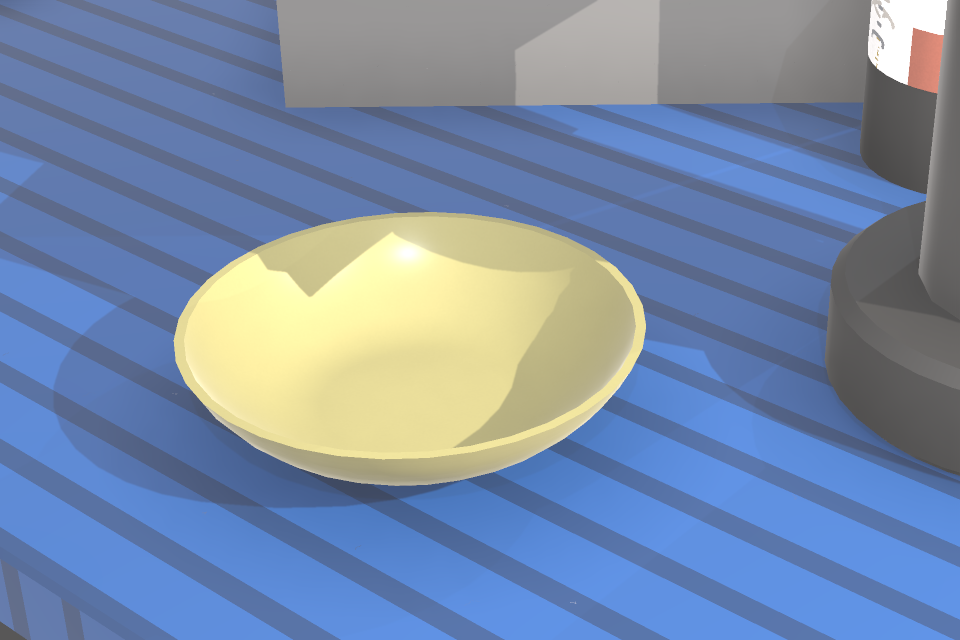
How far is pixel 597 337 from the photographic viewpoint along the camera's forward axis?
58.0 centimetres

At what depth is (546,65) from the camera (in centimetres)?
75.8

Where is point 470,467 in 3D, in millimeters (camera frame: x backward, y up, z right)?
(-514, -40, -3)

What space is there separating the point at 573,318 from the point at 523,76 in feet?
0.64

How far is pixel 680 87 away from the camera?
29.94 inches

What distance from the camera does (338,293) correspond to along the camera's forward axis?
613 millimetres

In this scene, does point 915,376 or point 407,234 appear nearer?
point 915,376

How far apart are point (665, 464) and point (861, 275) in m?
0.09

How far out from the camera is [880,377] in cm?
54.8

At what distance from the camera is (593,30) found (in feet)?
2.46

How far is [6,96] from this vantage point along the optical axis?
31.01 inches

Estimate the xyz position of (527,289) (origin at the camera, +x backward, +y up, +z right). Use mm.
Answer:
(-608, 10, 15)

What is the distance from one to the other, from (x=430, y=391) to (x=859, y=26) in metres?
0.27

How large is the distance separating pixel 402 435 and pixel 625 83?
24.9 centimetres

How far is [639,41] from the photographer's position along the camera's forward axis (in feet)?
2.46

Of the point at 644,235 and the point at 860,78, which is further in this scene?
the point at 860,78

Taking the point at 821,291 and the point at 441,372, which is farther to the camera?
the point at 821,291
